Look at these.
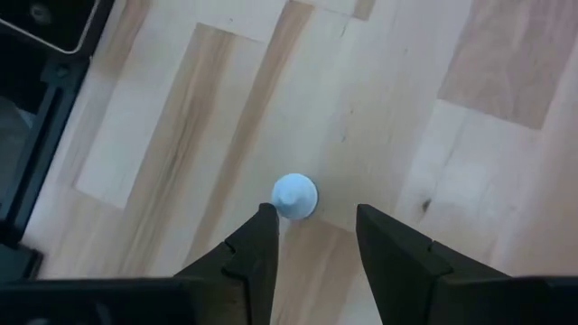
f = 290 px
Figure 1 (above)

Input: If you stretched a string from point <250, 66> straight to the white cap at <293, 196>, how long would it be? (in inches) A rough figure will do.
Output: Estimated: 3 inches.
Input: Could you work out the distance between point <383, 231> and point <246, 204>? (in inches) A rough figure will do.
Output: It's about 3 inches.
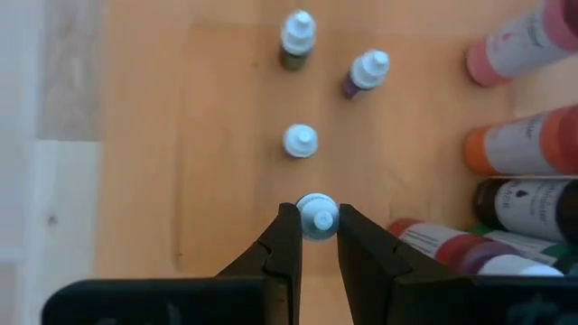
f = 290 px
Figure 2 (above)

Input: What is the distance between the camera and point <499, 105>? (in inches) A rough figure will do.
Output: It's 8 inches away.
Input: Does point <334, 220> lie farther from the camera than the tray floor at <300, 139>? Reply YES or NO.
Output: NO
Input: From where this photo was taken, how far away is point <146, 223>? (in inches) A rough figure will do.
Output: Around 7 inches.
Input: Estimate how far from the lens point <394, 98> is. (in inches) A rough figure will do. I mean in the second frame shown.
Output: Roughly 8 inches from the viewpoint.
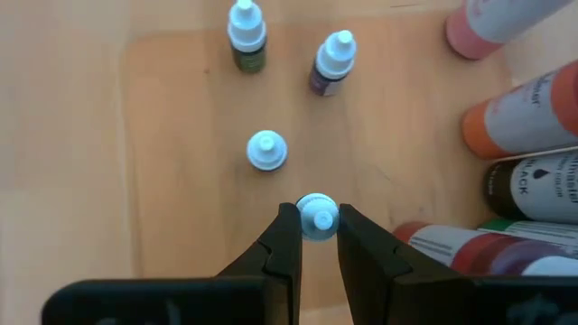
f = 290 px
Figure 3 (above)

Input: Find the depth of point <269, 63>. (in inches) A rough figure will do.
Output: 7 inches, roughly.
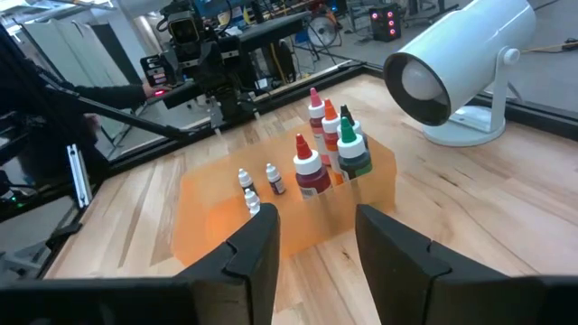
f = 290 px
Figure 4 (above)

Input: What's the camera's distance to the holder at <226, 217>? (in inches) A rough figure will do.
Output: Depth: 17 inches.
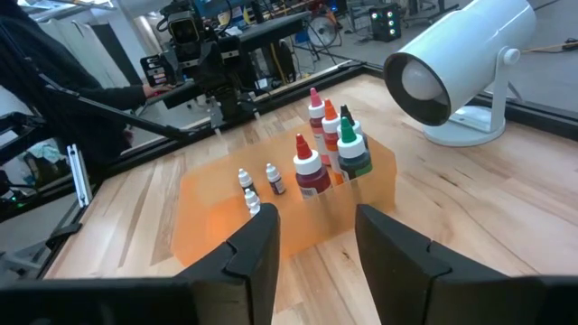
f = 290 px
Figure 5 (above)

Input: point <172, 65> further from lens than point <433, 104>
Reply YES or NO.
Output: YES
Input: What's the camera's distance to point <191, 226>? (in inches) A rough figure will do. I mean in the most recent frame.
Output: It's roughly 14 inches from the lens.
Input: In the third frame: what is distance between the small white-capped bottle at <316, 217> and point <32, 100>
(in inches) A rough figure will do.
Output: About 7 inches apart.
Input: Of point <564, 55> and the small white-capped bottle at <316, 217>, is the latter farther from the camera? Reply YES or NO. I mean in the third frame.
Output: NO
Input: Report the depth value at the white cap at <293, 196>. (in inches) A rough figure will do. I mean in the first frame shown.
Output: Its depth is about 5 inches.
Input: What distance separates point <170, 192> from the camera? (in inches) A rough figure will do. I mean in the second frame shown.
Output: Depth: 7 inches.
